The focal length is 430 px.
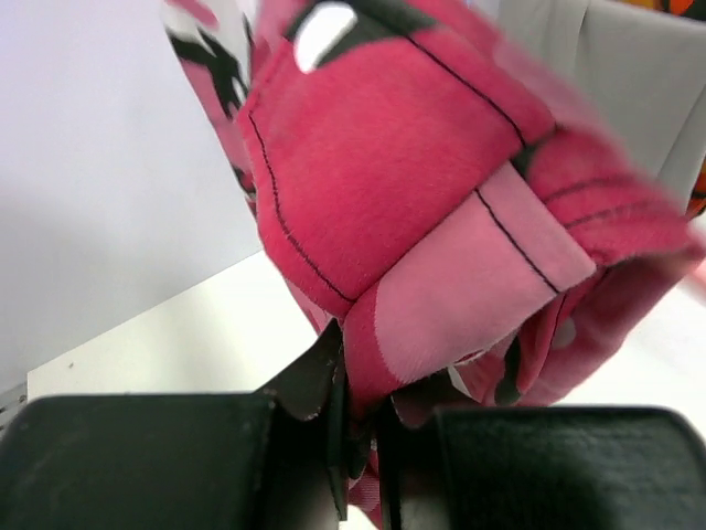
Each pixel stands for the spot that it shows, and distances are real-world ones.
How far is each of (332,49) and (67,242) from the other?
1.827 feet

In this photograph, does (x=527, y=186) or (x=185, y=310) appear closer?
(x=527, y=186)

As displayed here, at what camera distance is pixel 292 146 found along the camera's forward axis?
0.102 metres

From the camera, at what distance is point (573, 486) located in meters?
0.030

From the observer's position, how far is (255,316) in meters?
0.617

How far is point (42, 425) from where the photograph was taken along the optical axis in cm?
3.4

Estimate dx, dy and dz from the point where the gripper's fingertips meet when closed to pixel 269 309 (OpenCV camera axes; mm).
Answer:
(-129, 44, 471)

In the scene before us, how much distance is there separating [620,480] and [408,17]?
0.317 ft

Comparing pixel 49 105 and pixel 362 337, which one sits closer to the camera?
pixel 362 337

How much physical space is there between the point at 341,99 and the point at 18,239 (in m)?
0.563

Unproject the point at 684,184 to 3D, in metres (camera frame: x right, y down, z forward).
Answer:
(0.353, -0.088, 0.462)

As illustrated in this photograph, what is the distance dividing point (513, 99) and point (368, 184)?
0.034 m

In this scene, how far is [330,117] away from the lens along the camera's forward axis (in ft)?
0.319

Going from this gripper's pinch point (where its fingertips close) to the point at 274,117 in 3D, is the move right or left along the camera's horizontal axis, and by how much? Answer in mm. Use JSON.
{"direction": "left", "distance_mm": 22}

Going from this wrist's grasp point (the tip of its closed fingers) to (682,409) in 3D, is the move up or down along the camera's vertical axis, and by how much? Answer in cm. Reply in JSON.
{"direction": "down", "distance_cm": 13.0}

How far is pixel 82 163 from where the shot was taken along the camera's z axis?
0.481m

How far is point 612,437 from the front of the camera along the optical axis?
0.105ft

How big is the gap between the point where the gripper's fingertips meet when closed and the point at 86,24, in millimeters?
440

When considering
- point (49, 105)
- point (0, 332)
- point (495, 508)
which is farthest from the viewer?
point (0, 332)

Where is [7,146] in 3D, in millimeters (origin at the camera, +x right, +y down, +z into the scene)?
(-359, -122, 435)

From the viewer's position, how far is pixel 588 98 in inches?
18.95

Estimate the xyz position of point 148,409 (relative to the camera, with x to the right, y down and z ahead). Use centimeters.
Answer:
(-1.7, 1.2, 3.4)

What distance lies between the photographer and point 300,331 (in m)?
0.588

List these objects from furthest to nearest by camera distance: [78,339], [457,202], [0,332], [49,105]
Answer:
[78,339] > [0,332] > [49,105] > [457,202]

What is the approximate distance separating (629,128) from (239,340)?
1.772ft

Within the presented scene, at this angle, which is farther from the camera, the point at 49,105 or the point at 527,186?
the point at 49,105
